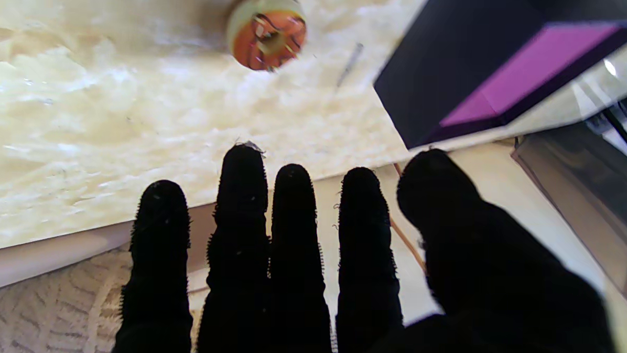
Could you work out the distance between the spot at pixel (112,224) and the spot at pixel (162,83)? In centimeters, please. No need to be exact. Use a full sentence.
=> As the crow flies, the spot at pixel (112,224) to the spot at pixel (162,83) is 27 centimeters.
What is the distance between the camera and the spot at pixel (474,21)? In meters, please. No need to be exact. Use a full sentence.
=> From the viewpoint of this photo, the spot at pixel (474,21) is 0.17 meters away.
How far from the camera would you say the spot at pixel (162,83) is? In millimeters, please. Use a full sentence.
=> Looking through the camera, the spot at pixel (162,83) is about 188 millimeters away.
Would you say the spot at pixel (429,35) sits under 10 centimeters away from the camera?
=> No
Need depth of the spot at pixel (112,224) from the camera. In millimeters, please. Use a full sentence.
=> From where the picture was taken, the spot at pixel (112,224) is about 362 millimeters away.
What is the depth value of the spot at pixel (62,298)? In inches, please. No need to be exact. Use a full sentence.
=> In this image, the depth of the spot at pixel (62,298) is roughly 12 inches.
